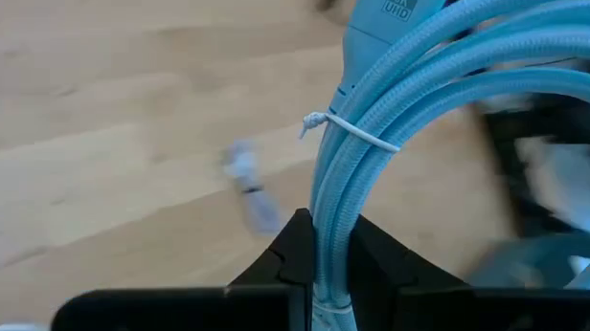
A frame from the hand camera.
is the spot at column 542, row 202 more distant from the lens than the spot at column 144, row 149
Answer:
Yes.
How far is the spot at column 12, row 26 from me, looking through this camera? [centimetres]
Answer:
28.0 cm.
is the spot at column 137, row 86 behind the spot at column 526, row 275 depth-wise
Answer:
No.
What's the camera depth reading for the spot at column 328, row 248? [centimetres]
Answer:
8.8 cm.
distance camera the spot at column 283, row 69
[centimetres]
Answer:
39.7 cm.
